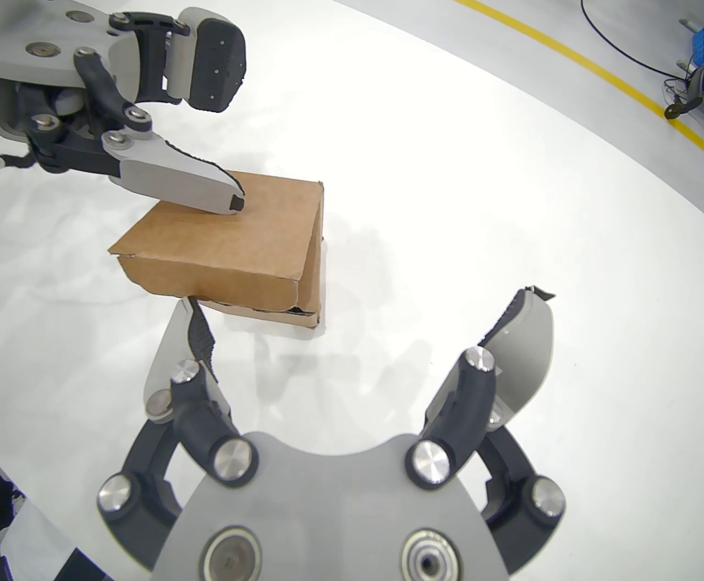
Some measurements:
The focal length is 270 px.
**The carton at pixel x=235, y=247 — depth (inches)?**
4.4

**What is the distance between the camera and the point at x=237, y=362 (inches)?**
8.3

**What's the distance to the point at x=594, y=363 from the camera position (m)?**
0.214

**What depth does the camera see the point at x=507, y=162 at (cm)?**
25.7

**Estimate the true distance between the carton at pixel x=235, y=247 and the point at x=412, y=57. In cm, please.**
32.1

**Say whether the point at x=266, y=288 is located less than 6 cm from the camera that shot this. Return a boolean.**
False

